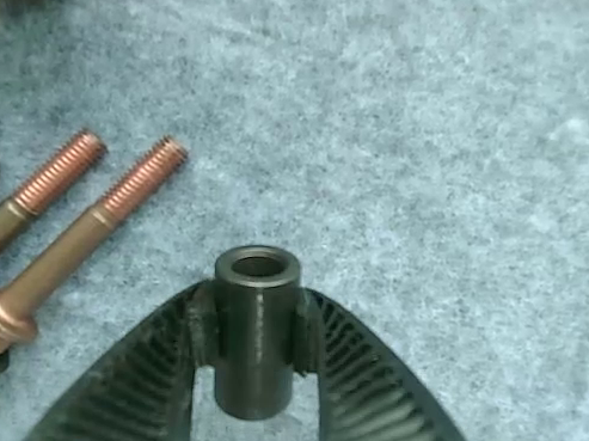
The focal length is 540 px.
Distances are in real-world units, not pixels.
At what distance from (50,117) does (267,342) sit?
0.09 metres

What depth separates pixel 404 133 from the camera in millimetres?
156

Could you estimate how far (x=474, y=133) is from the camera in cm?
15.7

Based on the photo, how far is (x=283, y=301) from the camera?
0.12 meters

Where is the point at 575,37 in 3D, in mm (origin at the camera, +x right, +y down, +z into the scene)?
(82, -53, 157)

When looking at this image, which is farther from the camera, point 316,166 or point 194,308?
point 316,166

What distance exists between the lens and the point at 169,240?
15.6 centimetres

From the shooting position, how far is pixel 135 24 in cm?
15.5

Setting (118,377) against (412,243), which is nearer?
(118,377)

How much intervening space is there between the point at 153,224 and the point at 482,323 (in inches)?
3.89

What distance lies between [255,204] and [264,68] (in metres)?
0.04

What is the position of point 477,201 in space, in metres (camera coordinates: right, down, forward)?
(0.053, -0.006, 0.157)

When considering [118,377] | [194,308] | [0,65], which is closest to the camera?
[118,377]

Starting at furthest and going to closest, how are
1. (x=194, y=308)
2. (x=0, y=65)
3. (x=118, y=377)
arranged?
(x=0, y=65), (x=194, y=308), (x=118, y=377)

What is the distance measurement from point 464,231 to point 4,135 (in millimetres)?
136

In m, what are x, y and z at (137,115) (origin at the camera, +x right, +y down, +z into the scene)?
(-0.046, -0.031, 0.155)

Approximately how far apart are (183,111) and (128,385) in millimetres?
87

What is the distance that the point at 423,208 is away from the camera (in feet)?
0.51

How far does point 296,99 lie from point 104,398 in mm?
98

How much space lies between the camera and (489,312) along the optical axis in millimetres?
158

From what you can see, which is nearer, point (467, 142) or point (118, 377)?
point (118, 377)

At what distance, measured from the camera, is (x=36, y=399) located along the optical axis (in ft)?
0.51

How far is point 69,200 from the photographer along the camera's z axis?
0.15 metres
